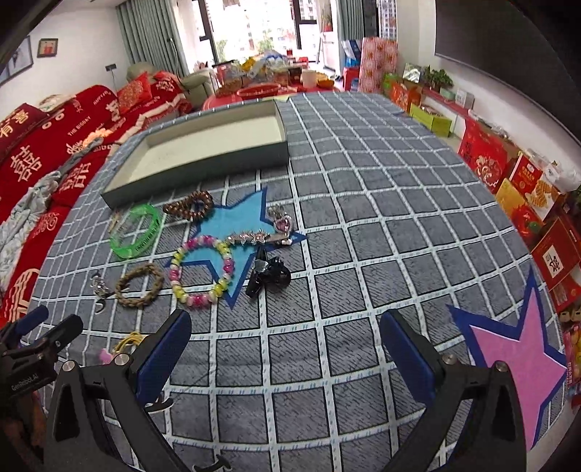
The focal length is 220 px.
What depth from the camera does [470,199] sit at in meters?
0.206

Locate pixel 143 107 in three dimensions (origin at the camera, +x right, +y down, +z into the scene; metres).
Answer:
(-1.176, -1.178, 1.313)

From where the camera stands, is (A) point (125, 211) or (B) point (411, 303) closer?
(B) point (411, 303)

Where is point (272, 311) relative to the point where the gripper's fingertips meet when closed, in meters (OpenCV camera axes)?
(-0.010, 0.011, 0.032)

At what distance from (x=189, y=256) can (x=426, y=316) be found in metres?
0.214

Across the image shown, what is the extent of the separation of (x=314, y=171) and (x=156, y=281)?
0.693ft

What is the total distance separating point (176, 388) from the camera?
0.128 m

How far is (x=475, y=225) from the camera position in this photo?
0.603 ft

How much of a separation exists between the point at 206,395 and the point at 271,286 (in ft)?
0.324

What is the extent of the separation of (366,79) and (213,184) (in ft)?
8.451

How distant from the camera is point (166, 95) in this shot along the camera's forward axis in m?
1.529

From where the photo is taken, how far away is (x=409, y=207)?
20.8 cm

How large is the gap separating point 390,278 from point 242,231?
0.136m

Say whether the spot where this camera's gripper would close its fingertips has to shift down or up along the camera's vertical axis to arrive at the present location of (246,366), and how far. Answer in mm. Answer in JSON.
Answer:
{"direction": "down", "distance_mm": 46}

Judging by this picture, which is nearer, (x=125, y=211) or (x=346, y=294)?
(x=346, y=294)

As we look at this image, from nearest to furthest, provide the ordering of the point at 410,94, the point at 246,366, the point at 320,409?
1. the point at 320,409
2. the point at 246,366
3. the point at 410,94

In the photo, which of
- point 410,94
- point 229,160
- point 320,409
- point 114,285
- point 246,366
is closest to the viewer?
point 320,409

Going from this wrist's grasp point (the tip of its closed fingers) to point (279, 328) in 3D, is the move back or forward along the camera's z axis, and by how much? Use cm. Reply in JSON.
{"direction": "forward", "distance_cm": 2.4}

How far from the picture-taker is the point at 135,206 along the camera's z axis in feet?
0.881

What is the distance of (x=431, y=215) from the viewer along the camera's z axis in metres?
0.199

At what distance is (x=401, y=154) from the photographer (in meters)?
0.269

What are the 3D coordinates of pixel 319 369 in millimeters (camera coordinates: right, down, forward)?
(23, 80, 131)

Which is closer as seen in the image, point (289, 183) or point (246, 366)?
point (246, 366)

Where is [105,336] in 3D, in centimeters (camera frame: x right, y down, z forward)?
(-17.6, 8.7, 15.4)

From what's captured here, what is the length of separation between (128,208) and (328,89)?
1044mm

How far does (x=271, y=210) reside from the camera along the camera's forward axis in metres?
0.225

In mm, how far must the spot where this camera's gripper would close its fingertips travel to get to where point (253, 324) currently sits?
41
